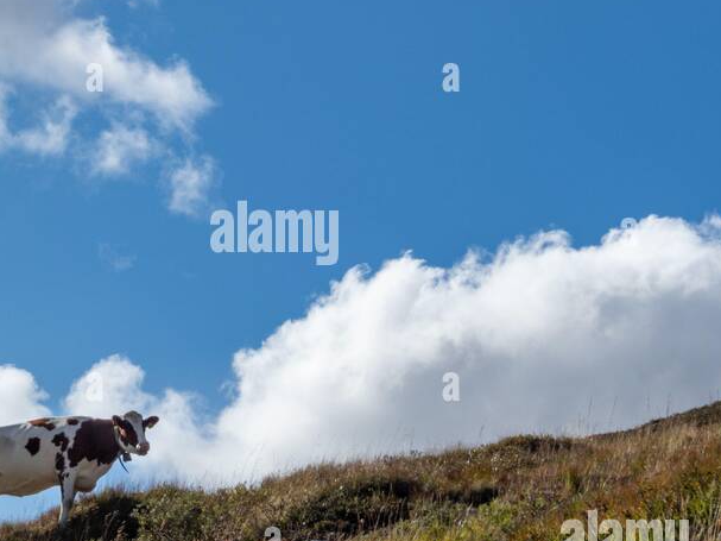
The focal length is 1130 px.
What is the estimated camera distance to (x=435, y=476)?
2042cm

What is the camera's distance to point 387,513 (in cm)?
1824

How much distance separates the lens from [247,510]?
63.8 feet

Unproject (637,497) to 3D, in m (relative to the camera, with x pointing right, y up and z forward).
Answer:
(2.91, -2.40, 12.17)

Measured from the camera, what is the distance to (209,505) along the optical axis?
20.2 m

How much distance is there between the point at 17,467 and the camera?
2274 cm

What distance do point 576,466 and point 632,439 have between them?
555 centimetres

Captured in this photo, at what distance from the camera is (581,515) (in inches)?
475

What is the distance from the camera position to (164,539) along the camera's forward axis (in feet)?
59.9

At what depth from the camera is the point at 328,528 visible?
18103 mm

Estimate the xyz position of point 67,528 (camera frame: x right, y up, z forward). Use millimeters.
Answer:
(-5645, -4964, 21316)

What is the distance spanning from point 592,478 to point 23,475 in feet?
41.2

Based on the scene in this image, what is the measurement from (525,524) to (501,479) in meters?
7.60

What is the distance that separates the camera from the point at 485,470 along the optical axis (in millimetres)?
20534

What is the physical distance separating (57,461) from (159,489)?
2.19 metres

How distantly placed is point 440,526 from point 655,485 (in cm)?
350

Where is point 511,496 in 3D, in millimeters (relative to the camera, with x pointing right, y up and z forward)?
(2093, -3163, 15978)

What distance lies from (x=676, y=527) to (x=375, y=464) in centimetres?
1153
